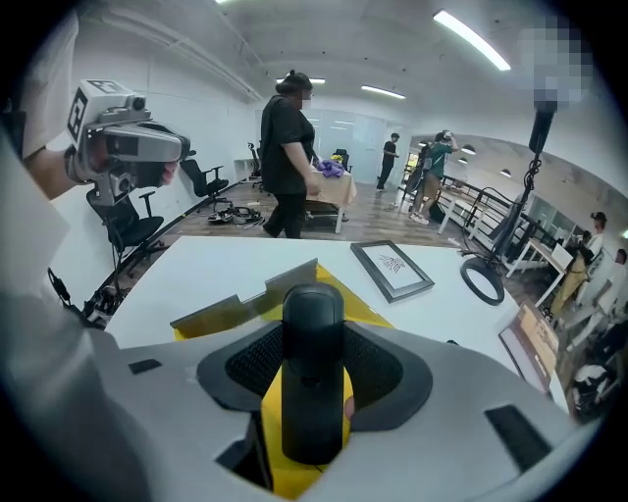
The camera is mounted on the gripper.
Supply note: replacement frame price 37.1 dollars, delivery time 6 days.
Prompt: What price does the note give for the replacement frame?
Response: The replacement frame is priced at 37.1 dollars.

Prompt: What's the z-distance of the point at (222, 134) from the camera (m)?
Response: 2.84 meters

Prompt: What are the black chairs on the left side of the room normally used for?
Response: Sitting on

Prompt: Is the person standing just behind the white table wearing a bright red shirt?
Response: No, the shirt is black.

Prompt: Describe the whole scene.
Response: A wide, round-edged view shows a white table in a bright indoor workspace, with a dark picture frame and a folded yellow item on it. Gripper hardware fills the bottom of the view, and another handheld device is on the left. Several people stand around the room among office chairs, tables and cables.

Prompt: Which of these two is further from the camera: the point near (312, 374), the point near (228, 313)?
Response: the point near (228, 313)

